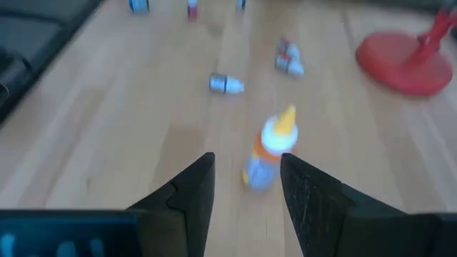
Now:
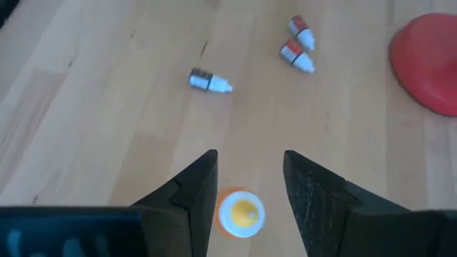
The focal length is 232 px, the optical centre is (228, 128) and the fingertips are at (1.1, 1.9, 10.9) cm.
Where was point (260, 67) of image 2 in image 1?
[262, 73]
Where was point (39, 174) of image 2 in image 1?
[90, 162]
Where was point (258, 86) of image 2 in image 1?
[263, 86]
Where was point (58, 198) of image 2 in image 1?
[106, 180]
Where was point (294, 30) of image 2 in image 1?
[282, 46]
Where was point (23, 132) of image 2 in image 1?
[75, 131]
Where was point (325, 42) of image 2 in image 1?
[308, 53]
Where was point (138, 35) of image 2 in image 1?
[162, 57]
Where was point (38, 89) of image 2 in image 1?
[86, 100]
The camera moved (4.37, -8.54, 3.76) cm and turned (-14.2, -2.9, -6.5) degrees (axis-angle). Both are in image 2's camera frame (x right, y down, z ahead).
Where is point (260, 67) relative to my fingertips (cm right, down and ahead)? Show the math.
Same point in image 1: (262, 73)
Lens distortion: small
Corrected for the turn = (262, 73) rotated by (14.2, 2.9, 6.5) degrees = (288, 12)
Shift in y = 12 - 67 = -55 px
Pixels from centre = 12 - 128 = -116 px
Depth = (focal length * move down - pixels from centre * move ahead) / shift = (232 * (-8.54) - (-116) * 3.76) / (-55) = (-1981.28 - (-436.16)) / (-55) = -1545.12 / (-55) = 28.1 cm
Right of the camera = (x - centre x) * depth / focal length = (260 - 228) * 28.1 / 232 = 3.9 cm
Down from the camera = (y - centre y) * depth / focal length = (67 - 128) * 28.1 / 232 = -7.4 cm
Offset = (right, down, depth) - fingertips = (3.9, -7.4, 28.1) - (1.1, 1.9, 10.9) = (2.8, -9.3, 17.2) cm
Is that point where the fingertips would close? no
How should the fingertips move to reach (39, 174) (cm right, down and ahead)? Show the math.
Same point in image 1: (90, 162)
Lens distortion: small
Corrected for the turn = (90, 162) rotated by (14.2, 2.9, 6.5) degrees = (105, 89)
Shift in y = 89 - 174 = -85 px
Pixels from centre = 89 - 128 = -39 px
Depth = (focal length * move down - pixels from centre * move ahead) / shift = (232 * (-8.54) - (-39) * 3.76) / (-85) = (-1981.28 - (-146.64)) / (-85) = -1834.64 / (-85) = 21.6 cm
Right of the camera: about -17.8 cm
Down from the camera: about 4.3 cm
Offset = (right, down, depth) - fingertips = (-17.8, 4.3, 21.6) - (1.1, 1.9, 10.9) = (-18.9, 2.4, 10.7) cm
Is that point where the fingertips would close? no
